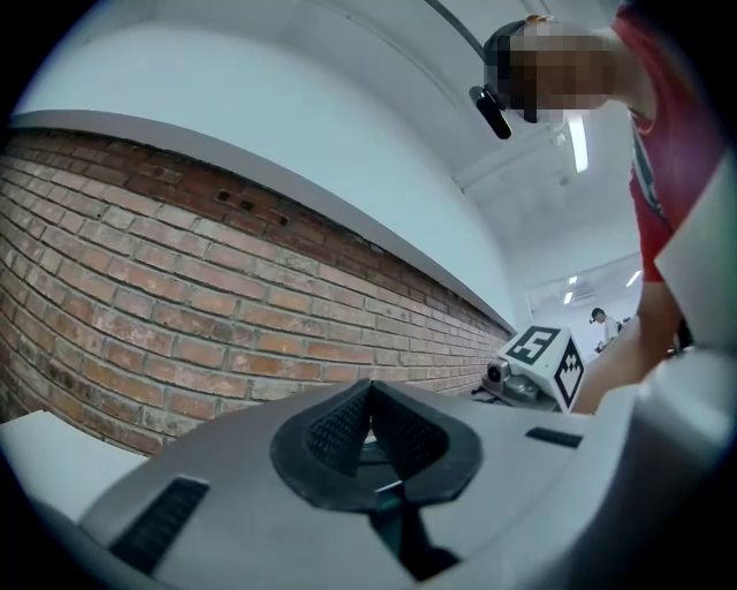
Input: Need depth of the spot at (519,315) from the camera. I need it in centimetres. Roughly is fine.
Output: 216 cm.
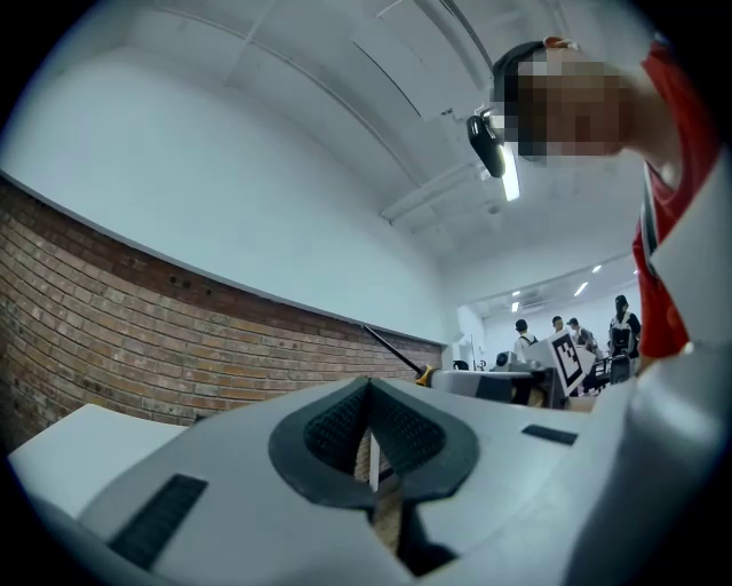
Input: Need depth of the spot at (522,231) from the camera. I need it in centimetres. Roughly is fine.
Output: 238 cm.
